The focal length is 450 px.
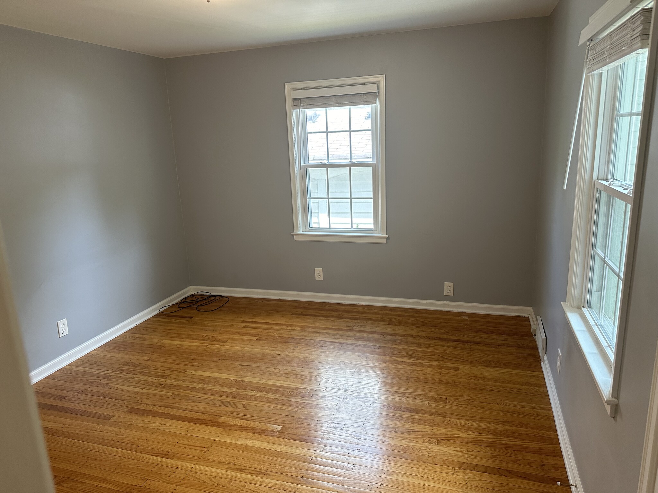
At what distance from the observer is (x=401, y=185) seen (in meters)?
4.05

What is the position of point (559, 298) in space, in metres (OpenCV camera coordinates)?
(1.37, 0.31, 2.68)

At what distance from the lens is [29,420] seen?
421mm

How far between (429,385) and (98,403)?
2.19m

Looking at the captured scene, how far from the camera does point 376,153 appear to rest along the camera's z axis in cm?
407

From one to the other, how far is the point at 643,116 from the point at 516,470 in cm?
172

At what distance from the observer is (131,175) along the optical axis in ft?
13.5

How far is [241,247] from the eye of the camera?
470cm

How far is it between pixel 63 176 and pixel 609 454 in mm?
3749

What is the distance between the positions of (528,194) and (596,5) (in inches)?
76.7

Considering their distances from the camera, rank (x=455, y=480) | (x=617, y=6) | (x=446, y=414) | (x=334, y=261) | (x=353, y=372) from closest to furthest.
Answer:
1. (x=617, y=6)
2. (x=455, y=480)
3. (x=446, y=414)
4. (x=353, y=372)
5. (x=334, y=261)

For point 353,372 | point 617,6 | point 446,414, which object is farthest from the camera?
point 353,372

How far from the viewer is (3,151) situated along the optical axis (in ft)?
9.78

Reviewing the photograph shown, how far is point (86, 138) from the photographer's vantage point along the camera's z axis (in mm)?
3621

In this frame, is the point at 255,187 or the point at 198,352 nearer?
the point at 198,352

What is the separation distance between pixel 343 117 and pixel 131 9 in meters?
1.92

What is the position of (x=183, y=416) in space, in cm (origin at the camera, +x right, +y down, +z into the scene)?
(-90, 105, 278)

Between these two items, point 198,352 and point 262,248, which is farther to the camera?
point 262,248

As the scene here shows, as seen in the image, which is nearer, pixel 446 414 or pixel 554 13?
pixel 446 414

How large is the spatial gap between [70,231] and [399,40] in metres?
3.09

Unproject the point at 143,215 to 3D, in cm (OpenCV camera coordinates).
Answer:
(-176, -29, 426)

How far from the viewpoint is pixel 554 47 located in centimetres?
320

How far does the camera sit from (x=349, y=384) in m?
3.05
